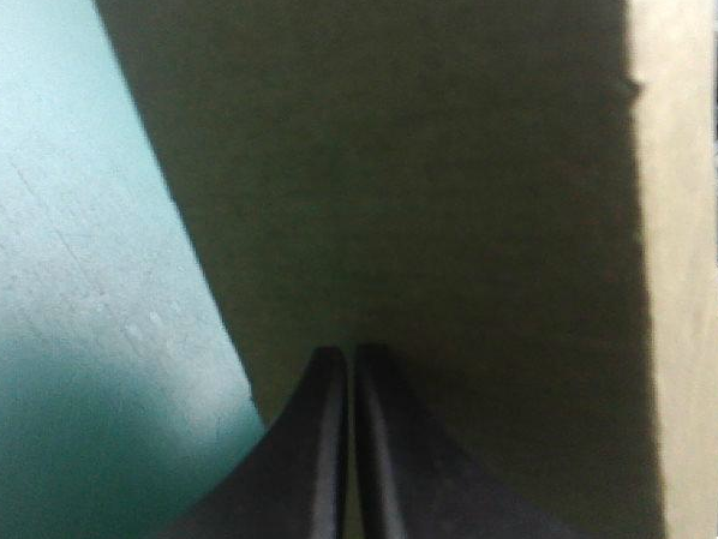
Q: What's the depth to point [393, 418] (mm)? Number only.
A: 89
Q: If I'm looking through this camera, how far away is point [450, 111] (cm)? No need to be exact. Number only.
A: 9
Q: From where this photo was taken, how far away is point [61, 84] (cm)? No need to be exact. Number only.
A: 49
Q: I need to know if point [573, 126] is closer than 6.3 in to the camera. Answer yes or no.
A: Yes.
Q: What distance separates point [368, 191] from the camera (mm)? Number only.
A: 105
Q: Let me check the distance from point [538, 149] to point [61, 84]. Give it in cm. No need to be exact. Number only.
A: 51
